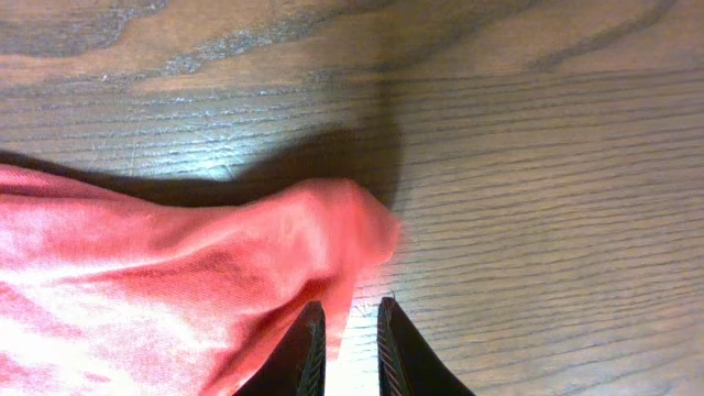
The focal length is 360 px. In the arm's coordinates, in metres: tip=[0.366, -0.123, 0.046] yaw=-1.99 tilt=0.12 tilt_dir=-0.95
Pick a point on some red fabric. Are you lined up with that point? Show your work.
Red fabric: at (155, 292)
Going straight down, the gripper lands at: (341, 247)
Error right in the picture ≈ -0.075 m
Error up in the picture ≈ -0.019 m
Picture right, in the arm's axes = (cos(yaw), sin(yaw)) = (cos(-1.99), sin(-1.99)) = (-0.407, -0.913)
Picture up, in the arm's axes = (-sin(yaw), cos(yaw)) = (0.913, -0.407)
Move = error right × picture right + error up × picture up = -0.075 × (-0.407, -0.913) + (-0.019) × (0.913, -0.407) = (0.013, 0.076) m
New position = tip + move = (0.366, -0.123) + (0.013, 0.076) = (0.379, -0.047) m
Distance to move = √(0.013² + 0.076²) = 0.077 m
Lined up (within 0.02 m)? 0.077 ≥ 0.02, so no
